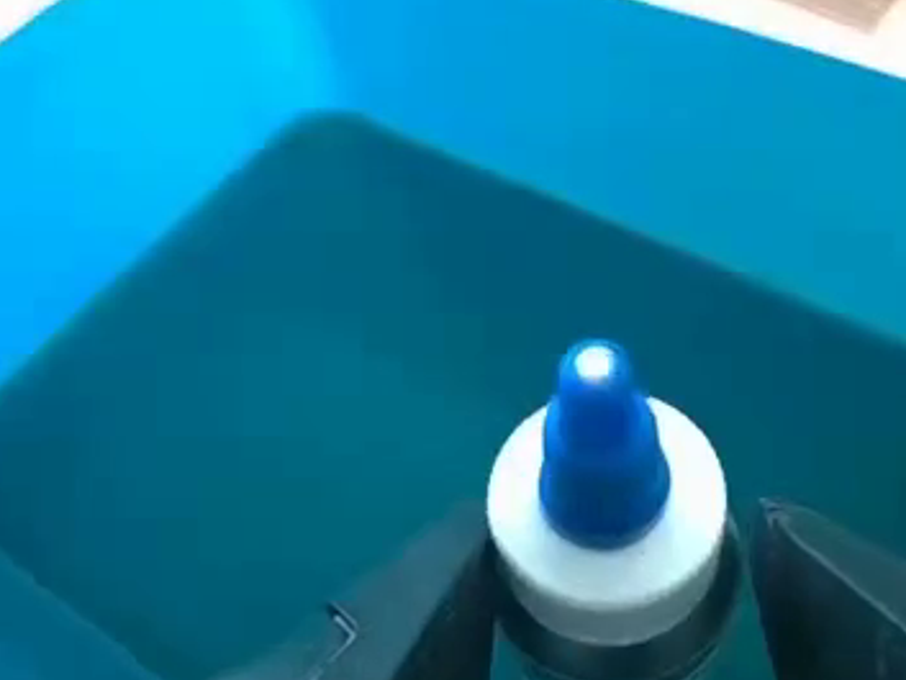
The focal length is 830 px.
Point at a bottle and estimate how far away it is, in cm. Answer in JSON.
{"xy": [609, 529], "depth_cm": 8.9}
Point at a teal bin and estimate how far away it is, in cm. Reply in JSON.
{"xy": [170, 301], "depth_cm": 23.9}
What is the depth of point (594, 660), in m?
0.10
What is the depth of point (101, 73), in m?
0.23
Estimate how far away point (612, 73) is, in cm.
21.5
